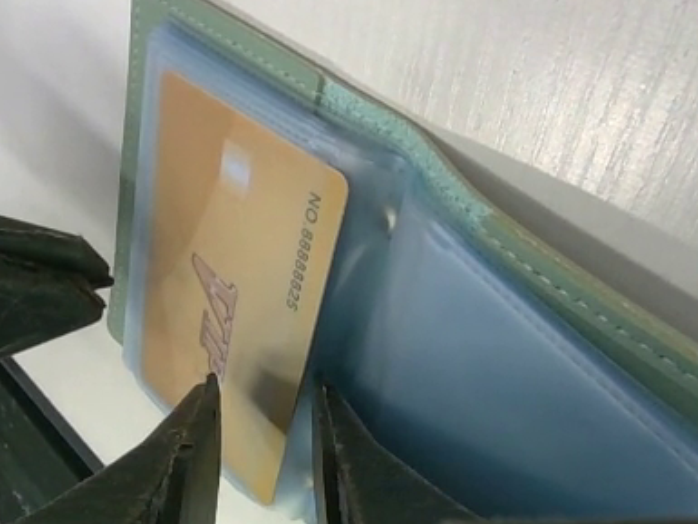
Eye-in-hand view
<question>If I drew a straight line from pixel x=327, y=421 to pixel x=48, y=106, how long would it be? I need it in mm. Just the number.</question>
<answer>145</answer>
<question>how far away is pixel x=327, y=421 from the camera in this shot
I need it in mm. Just the number.</question>
<answer>119</answer>
<question>Depth estimate for pixel x=486, y=330, please. I need it in mm. Just the number.</question>
<answer>110</answer>
<question>Find the depth of pixel x=48, y=106. I need it in mm. Just the number.</question>
<answer>209</answer>
<question>Has pixel x=367, y=318 got more than 300 mm of space between it and the camera? Write 1 for yes and 0 for no.</question>
<answer>0</answer>
